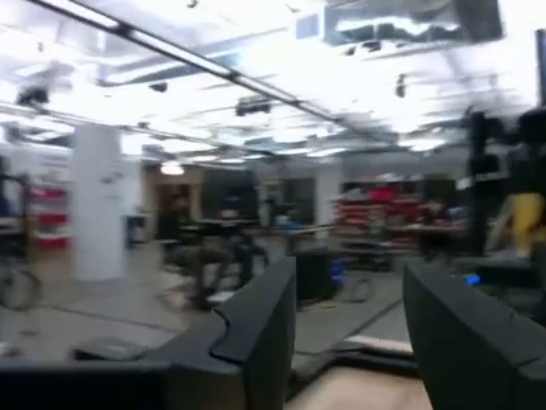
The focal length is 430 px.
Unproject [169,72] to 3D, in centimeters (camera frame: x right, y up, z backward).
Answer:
(-125.8, 163.8, -537.5)

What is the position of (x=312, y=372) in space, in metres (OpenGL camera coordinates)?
(0.065, -0.269, -0.689)

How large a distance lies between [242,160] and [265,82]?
3.555ft

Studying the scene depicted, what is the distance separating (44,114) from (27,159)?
58.3 centimetres

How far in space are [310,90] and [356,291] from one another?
2595 millimetres

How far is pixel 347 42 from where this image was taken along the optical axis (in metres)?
4.678

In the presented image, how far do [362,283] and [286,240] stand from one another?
1.097 m

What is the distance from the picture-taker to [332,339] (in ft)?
11.230

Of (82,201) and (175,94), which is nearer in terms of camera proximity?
(82,201)

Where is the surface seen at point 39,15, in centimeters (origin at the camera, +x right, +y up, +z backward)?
(-225.5, 183.9, -429.9)

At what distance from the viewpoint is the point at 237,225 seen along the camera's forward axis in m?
4.801

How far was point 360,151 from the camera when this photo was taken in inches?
221.23

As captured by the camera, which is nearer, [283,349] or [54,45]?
[283,349]

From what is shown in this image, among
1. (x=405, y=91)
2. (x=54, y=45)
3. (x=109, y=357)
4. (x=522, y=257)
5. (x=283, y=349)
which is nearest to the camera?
(x=283, y=349)

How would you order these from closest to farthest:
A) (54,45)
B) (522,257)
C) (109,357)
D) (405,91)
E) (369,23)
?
(522,257)
(109,357)
(369,23)
(54,45)
(405,91)

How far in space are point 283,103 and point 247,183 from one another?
1.385 m

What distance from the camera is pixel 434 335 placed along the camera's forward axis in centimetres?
8.3

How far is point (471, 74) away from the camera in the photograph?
4.930 metres

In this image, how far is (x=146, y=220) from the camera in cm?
559.3

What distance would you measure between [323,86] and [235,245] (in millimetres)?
2331

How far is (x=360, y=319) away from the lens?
390.6 cm

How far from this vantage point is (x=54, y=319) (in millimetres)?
3790
